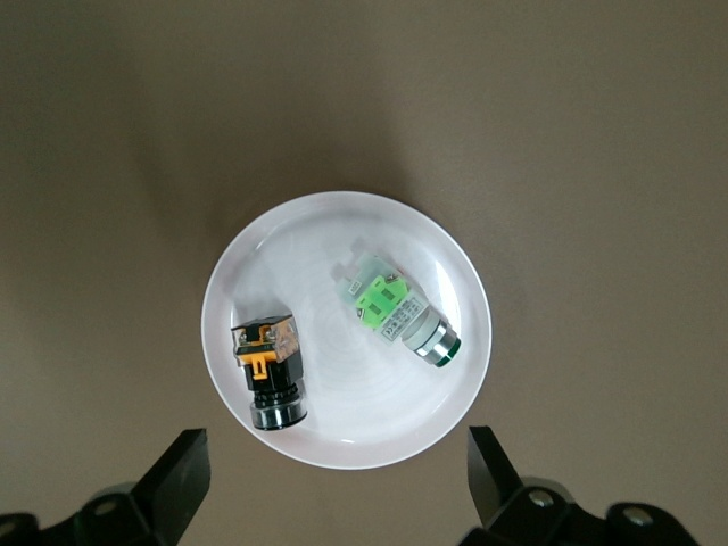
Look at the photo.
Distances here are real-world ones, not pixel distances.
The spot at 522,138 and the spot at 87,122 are 0.274 meters apart.
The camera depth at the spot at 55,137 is 0.281 meters.
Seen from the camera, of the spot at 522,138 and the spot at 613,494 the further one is the spot at 613,494.
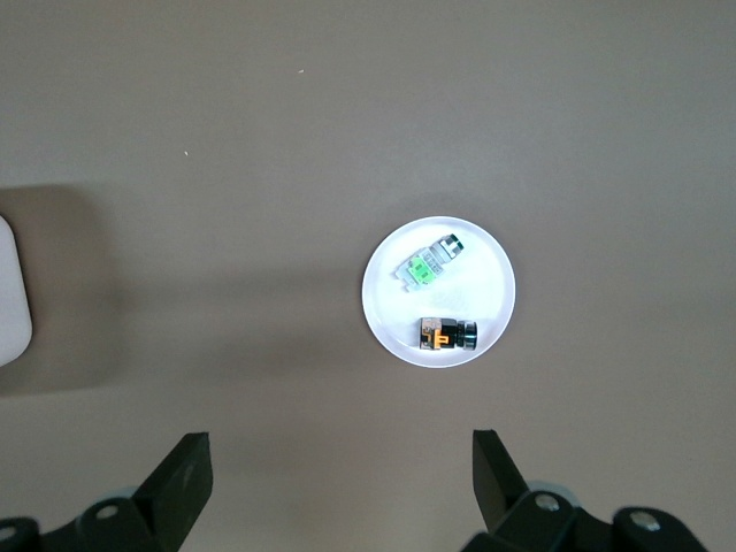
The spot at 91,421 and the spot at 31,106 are 0.393 meters apart.
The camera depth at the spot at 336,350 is 0.559 meters.
